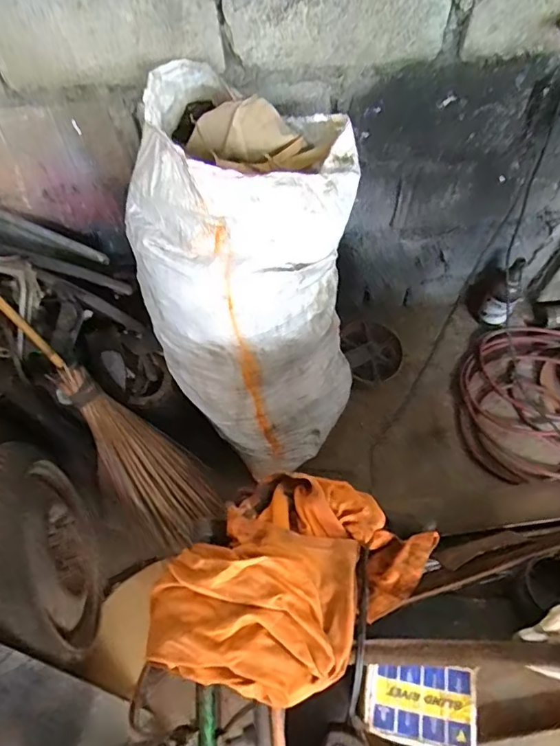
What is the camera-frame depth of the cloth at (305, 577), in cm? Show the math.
Edges: (342, 480), (227, 688)
Actual size parallel to the image plane ≈ 27.0 cm
Size in the image = √((342 - 227)² + (688 - 480)²) = 238 px
Focal length ≈ 510 px
Distance from the camera = focal length × actual size / size in the image = 510 × 27.0 / 238 = 57.9 cm
